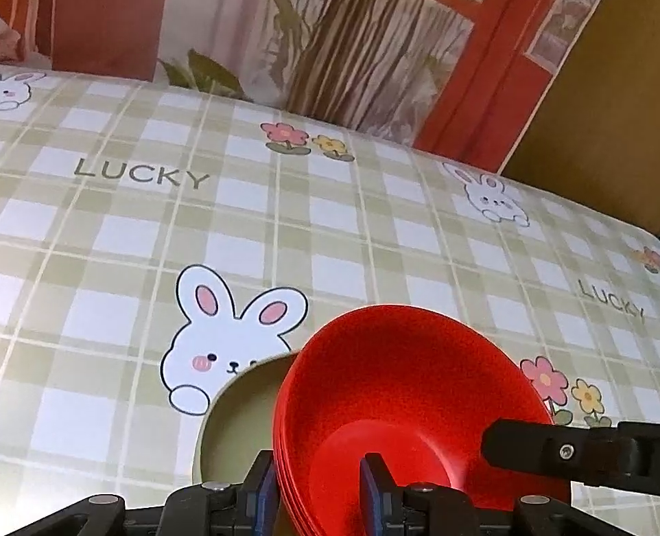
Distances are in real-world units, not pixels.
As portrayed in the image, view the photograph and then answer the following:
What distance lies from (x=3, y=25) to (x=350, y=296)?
1.361 feet

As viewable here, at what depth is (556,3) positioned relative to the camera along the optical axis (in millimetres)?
389

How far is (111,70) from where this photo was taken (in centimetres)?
43.6

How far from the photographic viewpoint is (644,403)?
33.3cm

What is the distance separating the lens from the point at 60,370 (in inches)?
7.75

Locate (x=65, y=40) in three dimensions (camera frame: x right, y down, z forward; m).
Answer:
(-0.245, -0.223, 0.401)

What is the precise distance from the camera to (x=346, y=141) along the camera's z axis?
0.42 meters

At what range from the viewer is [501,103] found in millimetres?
472

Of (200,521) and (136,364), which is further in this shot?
(136,364)

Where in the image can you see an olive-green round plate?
[237, 427]

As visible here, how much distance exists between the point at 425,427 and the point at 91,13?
436 mm

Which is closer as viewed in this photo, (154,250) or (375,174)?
(154,250)

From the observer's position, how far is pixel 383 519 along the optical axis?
0.10 m

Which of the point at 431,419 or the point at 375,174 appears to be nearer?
the point at 431,419

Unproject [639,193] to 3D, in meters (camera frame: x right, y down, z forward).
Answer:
(0.387, -0.103, 0.549)

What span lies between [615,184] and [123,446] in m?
0.59

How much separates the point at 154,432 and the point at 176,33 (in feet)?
1.21

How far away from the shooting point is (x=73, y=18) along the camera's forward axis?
0.38m
